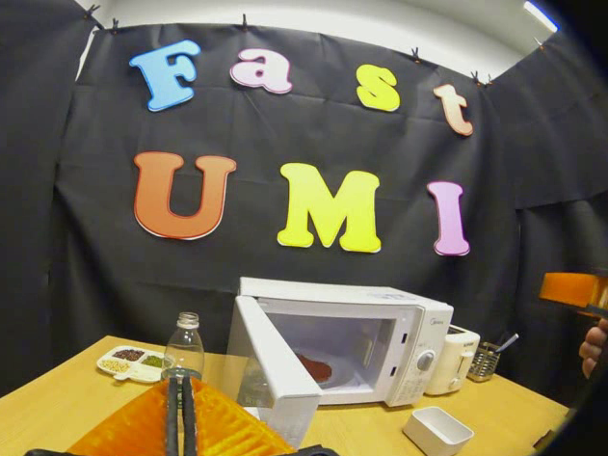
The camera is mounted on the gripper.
Q1. which of the divided snack tray at (128, 362) and the surface at (216, 107) does the camera see from farther away
A) the surface at (216, 107) B) the divided snack tray at (128, 362)
A1. A

Q2. Q: distance between the surface at (188, 165) and the divided snack tray at (128, 362)?
A) 958 millimetres B) 645 millimetres
A2. B

Q3. Between the surface at (428, 363) and the surface at (257, 432), which is nearer the lens?
A) the surface at (257, 432) B) the surface at (428, 363)
A3. A

